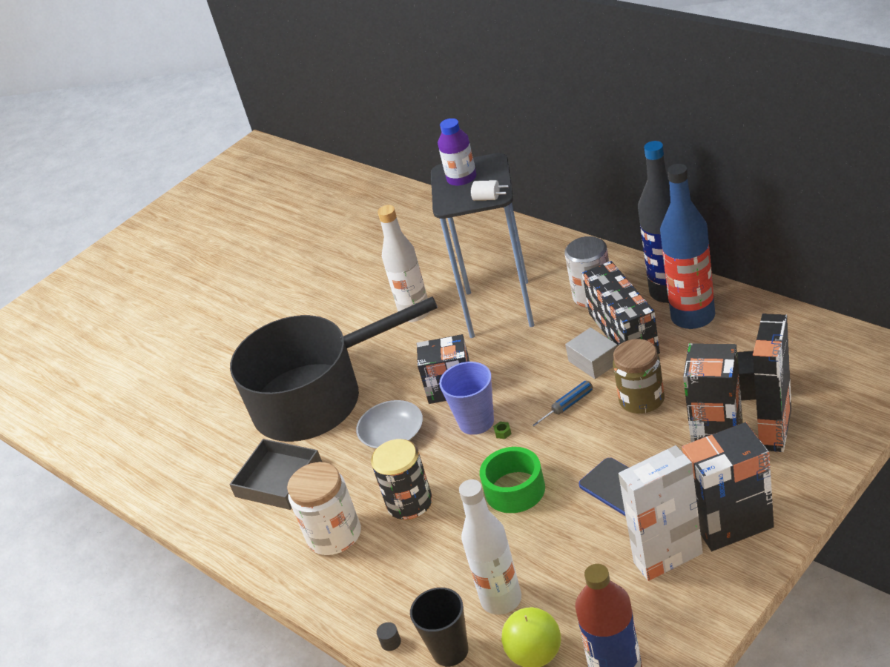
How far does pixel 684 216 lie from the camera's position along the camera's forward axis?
206.1cm

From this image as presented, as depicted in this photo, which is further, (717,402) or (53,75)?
(53,75)

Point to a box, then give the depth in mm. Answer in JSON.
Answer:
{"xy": [712, 389], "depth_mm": 1845}

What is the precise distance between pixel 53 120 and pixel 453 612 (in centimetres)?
362.7

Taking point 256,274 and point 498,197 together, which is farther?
point 256,274

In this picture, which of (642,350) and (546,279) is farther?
(546,279)

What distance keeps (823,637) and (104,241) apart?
1.695 m

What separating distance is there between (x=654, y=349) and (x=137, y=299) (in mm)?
1120

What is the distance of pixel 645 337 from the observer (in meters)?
2.126

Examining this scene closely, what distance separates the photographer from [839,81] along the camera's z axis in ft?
6.117

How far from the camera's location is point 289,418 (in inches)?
84.29

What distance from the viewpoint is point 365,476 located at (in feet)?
6.824

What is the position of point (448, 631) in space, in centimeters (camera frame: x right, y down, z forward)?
(0.4, 39.4, 170.3)

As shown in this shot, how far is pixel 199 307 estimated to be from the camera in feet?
8.318

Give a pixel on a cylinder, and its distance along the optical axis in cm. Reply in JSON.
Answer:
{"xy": [389, 636], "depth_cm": 179.0}

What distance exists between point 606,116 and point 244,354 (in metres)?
0.751

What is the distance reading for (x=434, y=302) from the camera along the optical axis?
2159 millimetres

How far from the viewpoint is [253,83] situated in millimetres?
2922

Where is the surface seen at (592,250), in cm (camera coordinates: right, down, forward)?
(25.7, -14.5, 223.2)
